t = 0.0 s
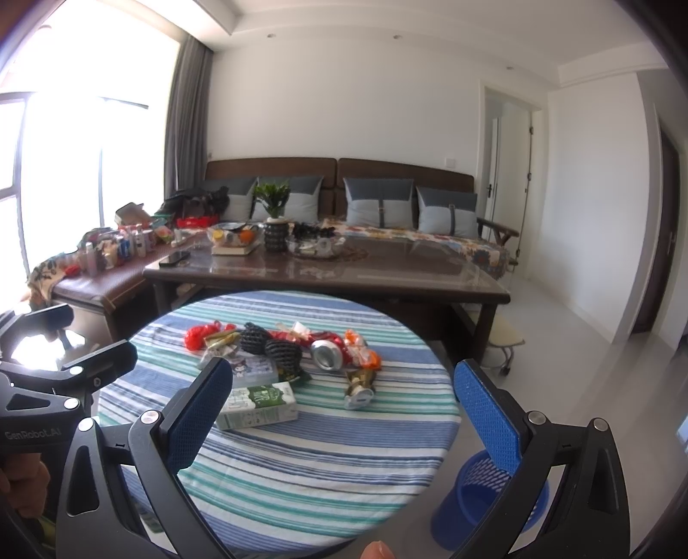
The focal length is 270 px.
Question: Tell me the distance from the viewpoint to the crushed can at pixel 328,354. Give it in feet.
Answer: 1.4 feet

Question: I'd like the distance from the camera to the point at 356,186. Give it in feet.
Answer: 6.9 feet

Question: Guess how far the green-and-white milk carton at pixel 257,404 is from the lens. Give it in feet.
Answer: 1.0 feet

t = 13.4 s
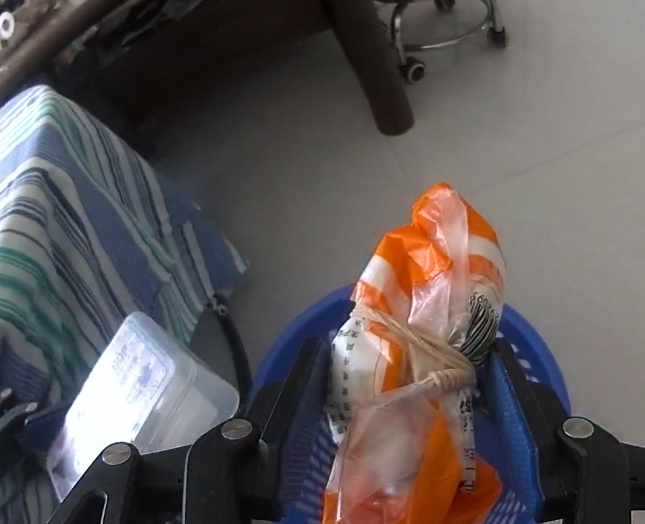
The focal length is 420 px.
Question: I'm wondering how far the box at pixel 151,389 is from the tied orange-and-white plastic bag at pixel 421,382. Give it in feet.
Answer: 0.3 feet

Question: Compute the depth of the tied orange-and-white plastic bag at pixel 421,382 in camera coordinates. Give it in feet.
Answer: 0.3 feet

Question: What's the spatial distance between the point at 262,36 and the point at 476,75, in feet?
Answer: 1.5 feet

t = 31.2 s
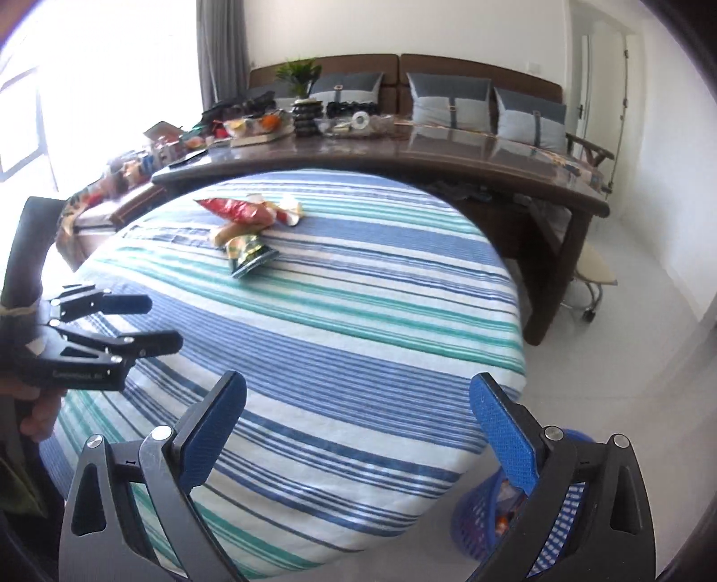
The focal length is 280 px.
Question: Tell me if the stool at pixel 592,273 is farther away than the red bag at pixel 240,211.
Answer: Yes

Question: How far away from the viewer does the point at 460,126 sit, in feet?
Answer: 4.9 feet

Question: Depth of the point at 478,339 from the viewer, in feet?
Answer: 0.7 feet

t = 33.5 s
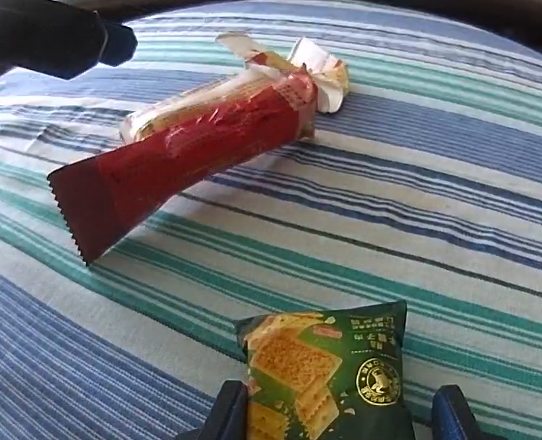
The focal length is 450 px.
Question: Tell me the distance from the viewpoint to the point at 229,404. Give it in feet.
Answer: 0.3 feet

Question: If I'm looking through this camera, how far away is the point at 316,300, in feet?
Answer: 0.5 feet

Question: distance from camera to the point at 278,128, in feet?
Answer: 0.6 feet

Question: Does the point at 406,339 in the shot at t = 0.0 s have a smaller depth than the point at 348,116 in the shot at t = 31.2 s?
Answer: Yes

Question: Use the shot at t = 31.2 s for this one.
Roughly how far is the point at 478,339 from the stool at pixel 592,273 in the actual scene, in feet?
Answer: 2.7 feet

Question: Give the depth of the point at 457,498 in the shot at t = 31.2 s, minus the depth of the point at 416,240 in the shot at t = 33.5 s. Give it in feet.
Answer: 0.9 feet

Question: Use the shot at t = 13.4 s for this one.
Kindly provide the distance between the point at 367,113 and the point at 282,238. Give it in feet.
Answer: 1.0 feet

